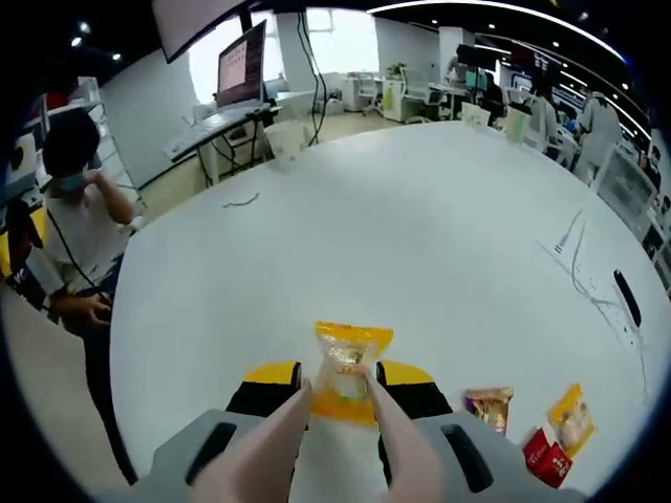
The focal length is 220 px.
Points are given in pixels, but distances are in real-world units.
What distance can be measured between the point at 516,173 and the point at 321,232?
434 millimetres

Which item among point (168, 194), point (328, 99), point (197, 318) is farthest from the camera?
point (328, 99)

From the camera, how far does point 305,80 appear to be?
319.1 cm

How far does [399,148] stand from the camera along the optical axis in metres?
0.402

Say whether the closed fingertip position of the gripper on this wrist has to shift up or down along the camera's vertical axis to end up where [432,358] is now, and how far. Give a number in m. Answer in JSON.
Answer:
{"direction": "down", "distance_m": 0.020}

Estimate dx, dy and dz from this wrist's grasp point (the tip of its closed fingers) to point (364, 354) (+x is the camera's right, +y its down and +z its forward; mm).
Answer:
(5, 6, 5)

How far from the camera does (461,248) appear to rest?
214mm

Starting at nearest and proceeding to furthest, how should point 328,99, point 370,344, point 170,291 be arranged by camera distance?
point 370,344 → point 170,291 → point 328,99

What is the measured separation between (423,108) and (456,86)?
2.501 ft

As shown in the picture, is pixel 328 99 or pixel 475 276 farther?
pixel 328 99

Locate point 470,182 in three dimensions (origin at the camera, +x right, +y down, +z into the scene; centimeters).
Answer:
(21.6, -12.6, 30.4)

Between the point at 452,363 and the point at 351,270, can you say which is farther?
the point at 351,270

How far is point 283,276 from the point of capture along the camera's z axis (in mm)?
212

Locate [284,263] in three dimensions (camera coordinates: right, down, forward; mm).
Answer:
(-55, 4, 223)

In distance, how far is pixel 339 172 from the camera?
1.130ft

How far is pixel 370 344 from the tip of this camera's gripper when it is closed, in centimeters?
1.4

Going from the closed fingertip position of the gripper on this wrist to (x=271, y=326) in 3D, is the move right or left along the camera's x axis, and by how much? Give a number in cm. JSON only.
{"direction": "left", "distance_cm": 6.9}

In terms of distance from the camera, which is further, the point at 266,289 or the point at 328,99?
the point at 328,99

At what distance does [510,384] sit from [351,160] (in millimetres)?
392

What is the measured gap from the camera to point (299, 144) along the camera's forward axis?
0.344m

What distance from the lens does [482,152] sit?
0.399 m

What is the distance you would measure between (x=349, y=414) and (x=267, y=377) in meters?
0.075

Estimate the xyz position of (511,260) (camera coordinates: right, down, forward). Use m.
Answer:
(0.195, 0.001, 0.196)

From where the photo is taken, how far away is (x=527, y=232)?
0.222 m

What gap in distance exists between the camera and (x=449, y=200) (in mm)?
272

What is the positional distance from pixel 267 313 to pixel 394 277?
119 mm

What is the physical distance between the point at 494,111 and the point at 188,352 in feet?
13.950
